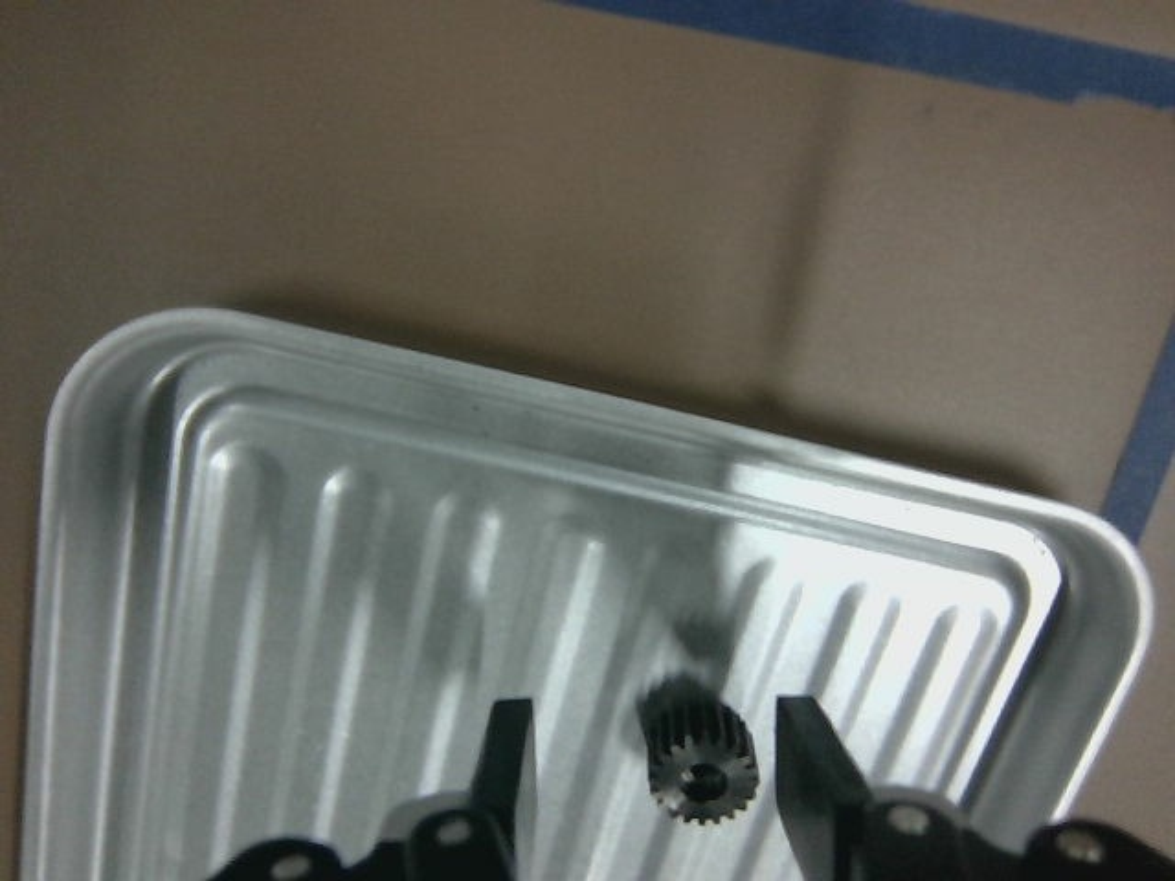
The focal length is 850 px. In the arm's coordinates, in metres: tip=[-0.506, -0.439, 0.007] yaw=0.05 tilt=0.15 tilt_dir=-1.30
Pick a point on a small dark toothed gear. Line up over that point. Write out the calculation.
Small dark toothed gear: at (704, 771)
Going straight down, the gripper lands at: (654, 747)
Error right in the picture ≈ 0.010 m
Error up in the picture ≈ -0.005 m
Picture right, in the arm's axes = (cos(yaw), sin(yaw)) = (cos(0.05), sin(0.05)) = (0.999, 0.050)
Picture up, in the arm's axes = (-sin(yaw), cos(yaw)) = (-0.050, 0.999)
Move = error right × picture right + error up × picture up = 0.010 × (0.999, 0.050) + (-0.005) × (-0.050, 0.999) = (0.010, -0.004) m
New position = tip + move = (-0.506, -0.439) + (0.010, -0.004) = (-0.496, -0.443) m
Distance to move = √(0.010² + (-0.004)²) = 0.011 m
Lined up to begin with (within 0.02 m)? 0.011 < 0.02, so yes
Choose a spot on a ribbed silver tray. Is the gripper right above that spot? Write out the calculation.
Ribbed silver tray: at (320, 542)
Going straight down, the gripper lands at: (654, 747)
Error right in the picture ≈ -0.060 m
Error up in the picture ≈ 0.040 m
Picture right, in the arm's axes = (cos(yaw), sin(yaw)) = (cos(0.05), sin(0.05)) = (0.999, 0.050)
Picture up, in the arm's axes = (-sin(yaw), cos(yaw)) = (-0.050, 0.999)
Move = error right × picture right + error up × picture up = -0.060 × (0.999, 0.050) + 0.040 × (-0.050, 0.999) = (-0.062, 0.037) m
New position = tip + move = (-0.506, -0.439) + (-0.062, 0.037) = (-0.568, -0.402) m
Distance to move = √((-0.062)² + 0.037²) = 0.072 m
Lined up (within 0.02 m)? 0.072 ≥ 0.02, so no
